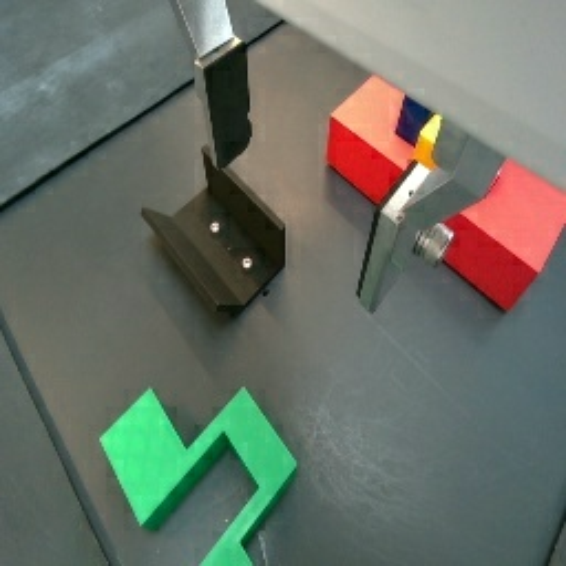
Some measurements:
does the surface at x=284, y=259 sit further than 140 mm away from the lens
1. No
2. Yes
2
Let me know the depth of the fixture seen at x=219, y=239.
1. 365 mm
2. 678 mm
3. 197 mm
1
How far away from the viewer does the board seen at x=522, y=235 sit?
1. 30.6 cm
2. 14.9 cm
1
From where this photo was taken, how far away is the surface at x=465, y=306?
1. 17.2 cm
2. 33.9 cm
2
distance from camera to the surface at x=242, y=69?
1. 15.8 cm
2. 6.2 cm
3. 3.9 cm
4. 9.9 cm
1
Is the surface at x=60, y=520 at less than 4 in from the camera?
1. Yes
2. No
2
